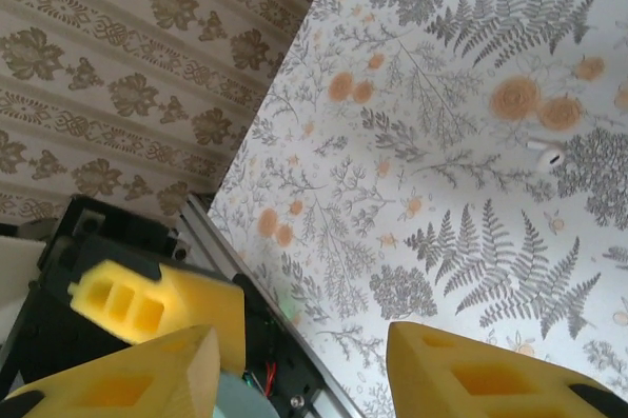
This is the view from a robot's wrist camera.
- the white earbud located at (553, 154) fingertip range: 31 centimeters
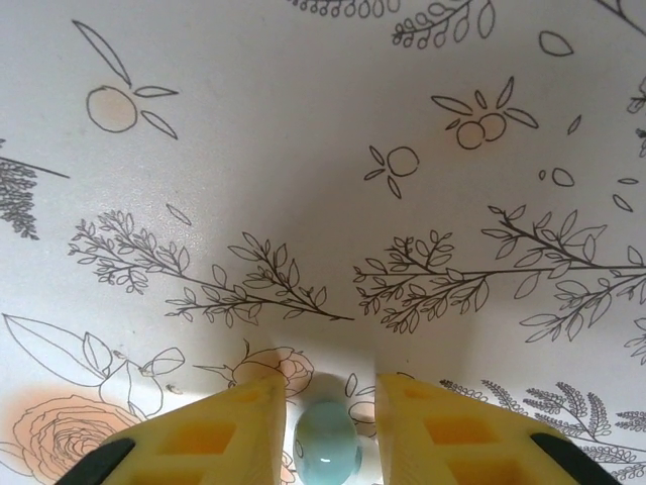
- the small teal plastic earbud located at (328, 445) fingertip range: 1 centimeter
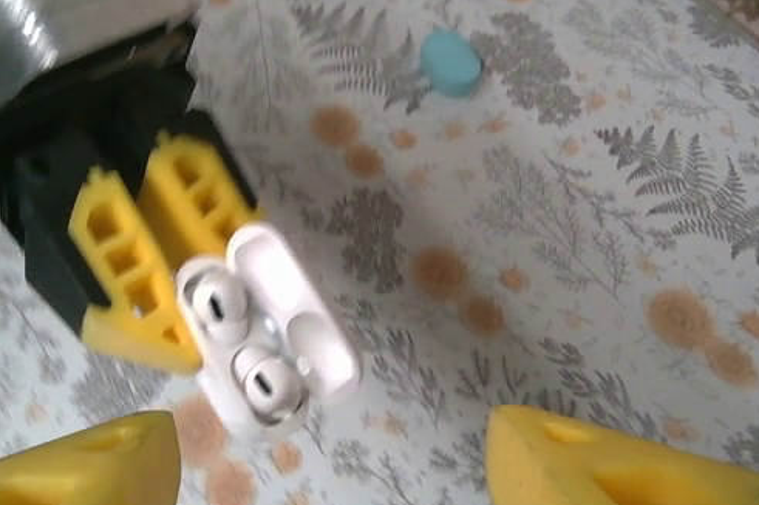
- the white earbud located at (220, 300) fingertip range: 9 centimeters
